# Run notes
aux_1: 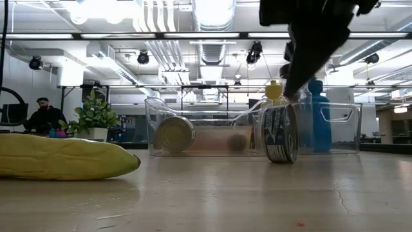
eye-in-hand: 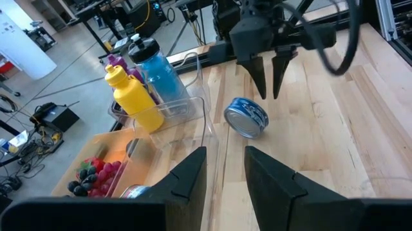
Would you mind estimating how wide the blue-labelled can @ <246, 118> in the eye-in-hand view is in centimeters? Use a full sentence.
The real width of the blue-labelled can @ <246, 118> in the eye-in-hand view is roughly 7.8 cm.
